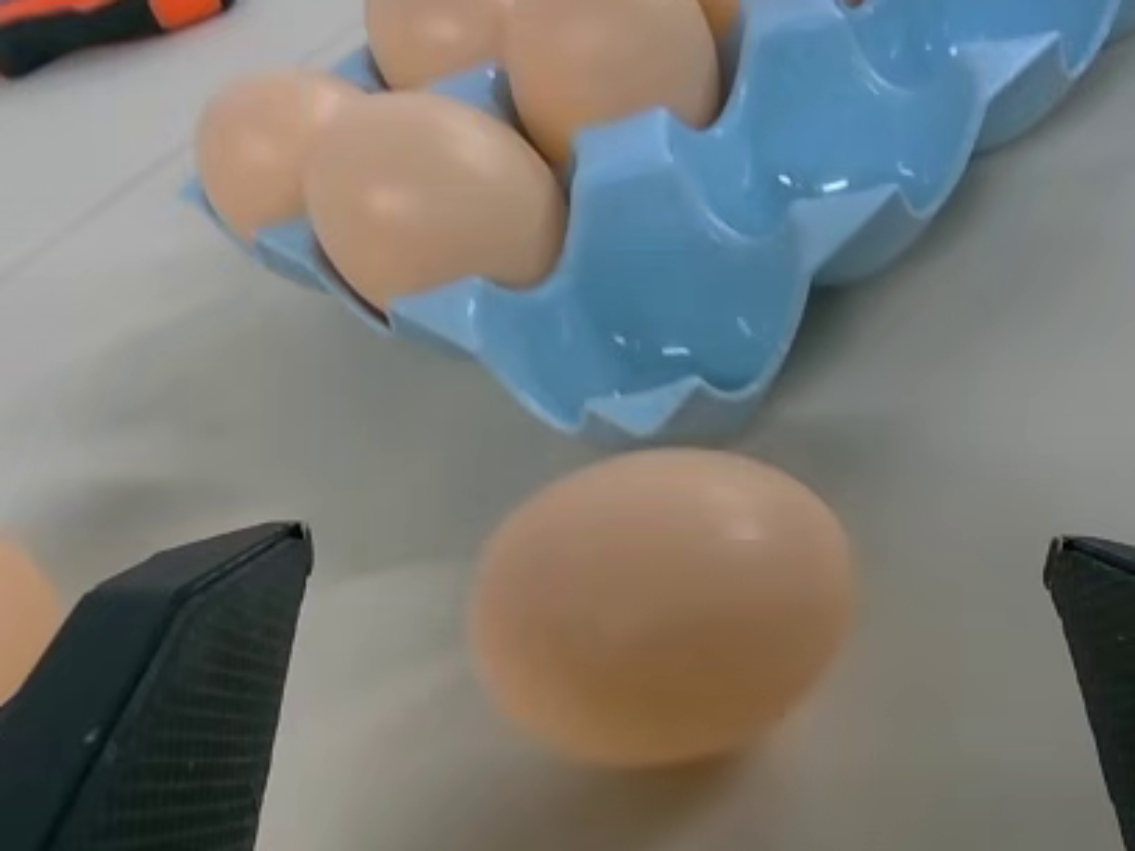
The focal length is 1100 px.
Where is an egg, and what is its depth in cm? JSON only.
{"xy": [666, 602], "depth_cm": 12.1}
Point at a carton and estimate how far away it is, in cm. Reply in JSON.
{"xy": [688, 271], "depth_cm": 18.0}
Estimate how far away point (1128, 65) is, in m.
0.233
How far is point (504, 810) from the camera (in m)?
0.144
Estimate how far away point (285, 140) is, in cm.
20.7
